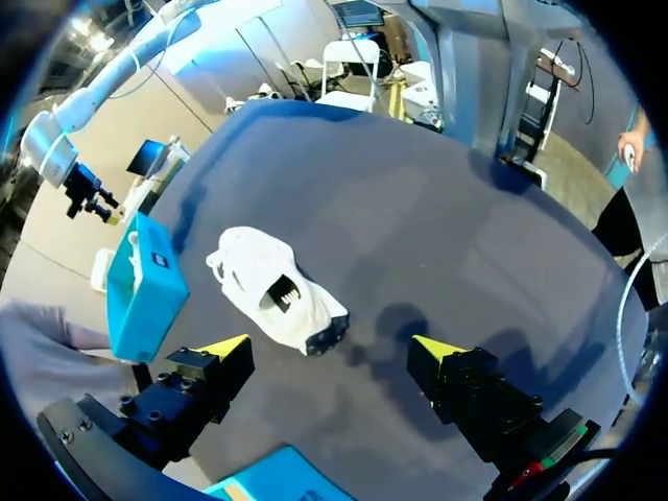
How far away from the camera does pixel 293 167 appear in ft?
1.58

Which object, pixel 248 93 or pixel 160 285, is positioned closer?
pixel 160 285

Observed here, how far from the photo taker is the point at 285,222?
0.42 metres

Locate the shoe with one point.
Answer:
(273, 291)

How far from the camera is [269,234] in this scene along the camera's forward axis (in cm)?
42.9

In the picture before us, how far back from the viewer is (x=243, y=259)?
31.2 cm

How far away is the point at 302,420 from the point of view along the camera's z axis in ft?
0.90

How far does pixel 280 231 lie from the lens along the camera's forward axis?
0.42 meters

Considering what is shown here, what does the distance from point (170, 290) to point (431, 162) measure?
626 millimetres

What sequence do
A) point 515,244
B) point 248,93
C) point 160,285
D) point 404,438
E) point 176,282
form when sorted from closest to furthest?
point 404,438
point 515,244
point 160,285
point 176,282
point 248,93

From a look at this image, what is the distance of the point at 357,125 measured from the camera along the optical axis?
0.47 m

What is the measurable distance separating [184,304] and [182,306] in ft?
0.03

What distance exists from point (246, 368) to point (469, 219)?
14.00 inches

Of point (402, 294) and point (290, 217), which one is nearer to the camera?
point (402, 294)

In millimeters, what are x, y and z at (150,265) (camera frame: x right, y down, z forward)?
(-429, 24, 392)

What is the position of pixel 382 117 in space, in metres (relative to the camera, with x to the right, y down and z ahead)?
(0.123, -0.337, 0.455)

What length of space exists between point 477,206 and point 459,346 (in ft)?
0.74

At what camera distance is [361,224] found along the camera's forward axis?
0.37 meters
